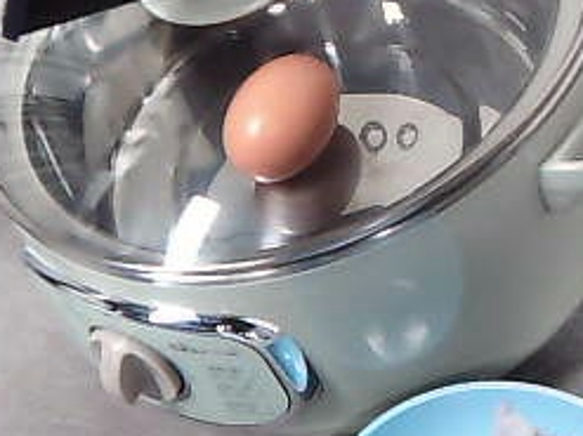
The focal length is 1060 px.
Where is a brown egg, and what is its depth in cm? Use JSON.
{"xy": [282, 114], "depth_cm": 42.6}
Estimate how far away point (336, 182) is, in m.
0.461
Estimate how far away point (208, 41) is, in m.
0.504
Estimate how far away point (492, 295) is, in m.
0.357
